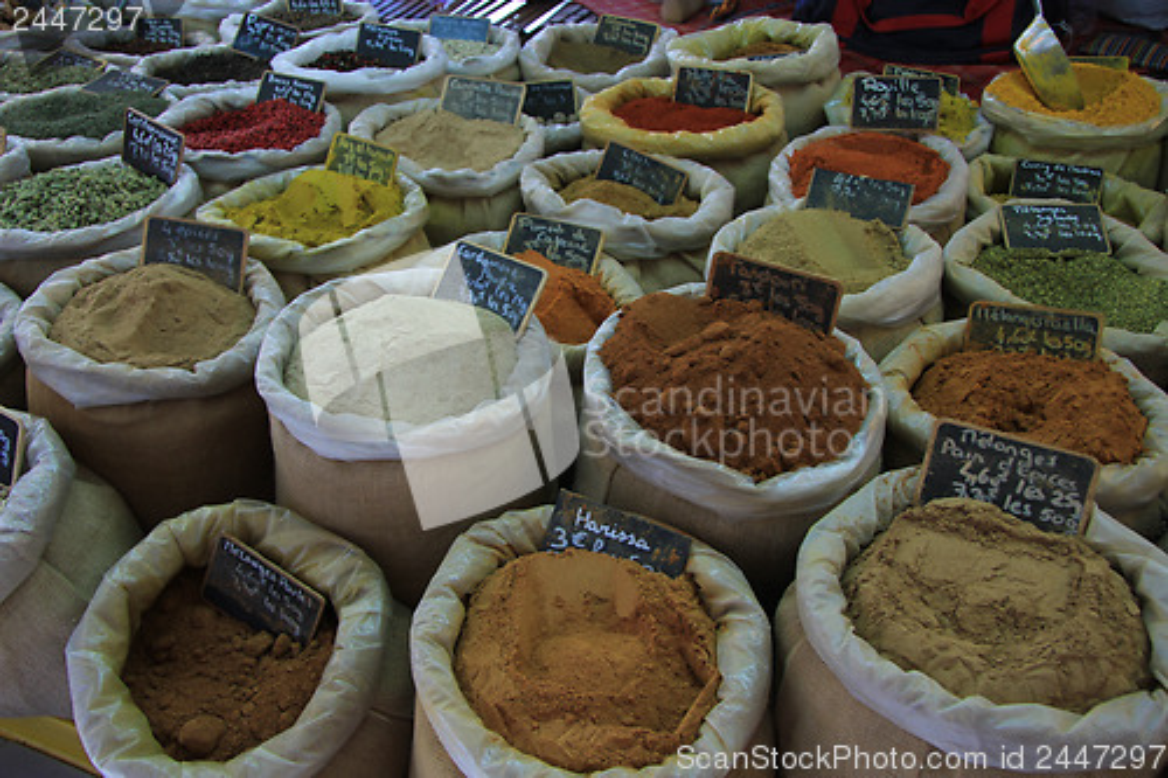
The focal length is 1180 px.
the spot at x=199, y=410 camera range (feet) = 4
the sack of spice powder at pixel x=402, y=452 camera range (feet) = 4
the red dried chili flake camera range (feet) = 6
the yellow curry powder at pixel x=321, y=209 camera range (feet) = 5
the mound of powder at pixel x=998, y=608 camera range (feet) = 3
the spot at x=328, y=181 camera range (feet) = 5
